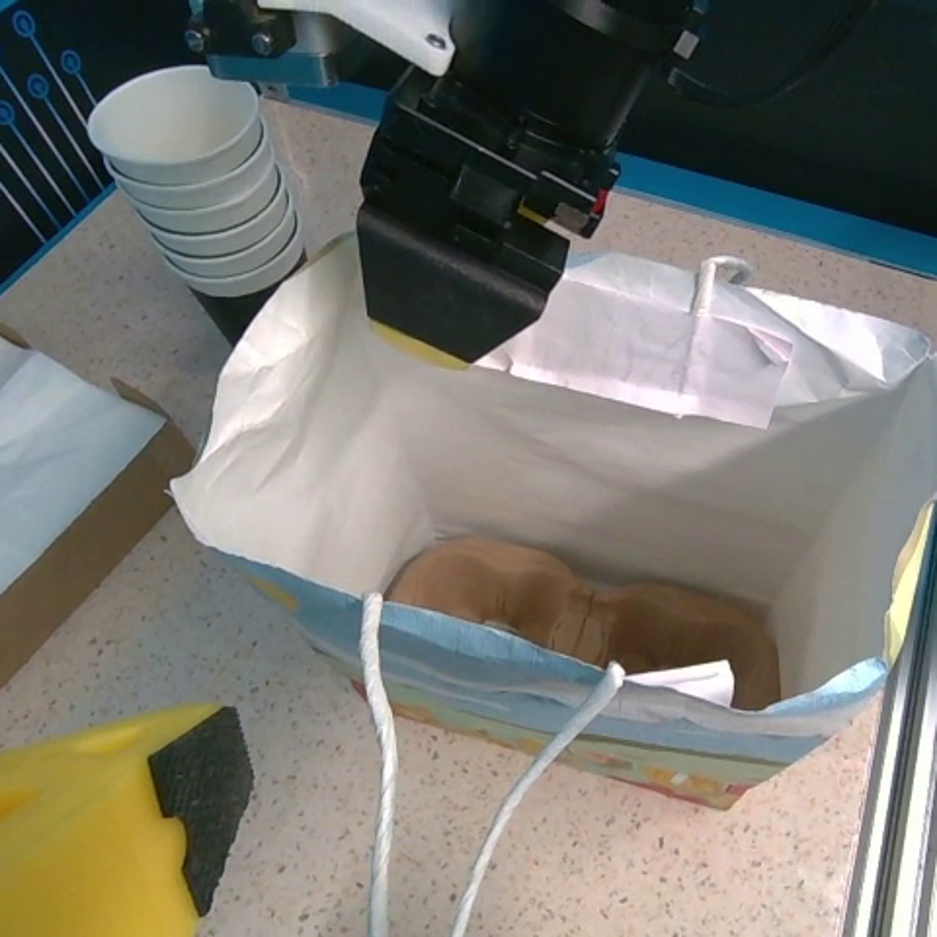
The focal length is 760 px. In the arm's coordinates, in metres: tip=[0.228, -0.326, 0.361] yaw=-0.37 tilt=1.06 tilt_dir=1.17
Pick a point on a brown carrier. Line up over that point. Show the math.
Brown carrier: at (586, 606)
Spot straight below the gripper: (567, 913)
Gap right in the image ≈ 0.007 m
Gap up in the image ≈ 0.154 m
Image right, in the arm's axes = (cos(yaw), sin(yaw)) = (cos(-0.37), sin(-0.37)) = (0.932, -0.362)
Image up, in the arm's axes = (-sin(yaw), cos(yaw)) = (0.362, 0.932)
Move = gap right × image right + gap up × image up = 0.007 × (0.932, -0.362) + 0.154 × (0.362, 0.932) = (0.062, 0.141) m
New position = tip + move = (0.228, -0.326) + (0.062, 0.141) = (0.290, -0.185) m
Length of the move = √(0.062² + 0.141²) = 0.154 m
Lined up to begin with (within 0.02 m)? 0.154 ≥ 0.02, so no
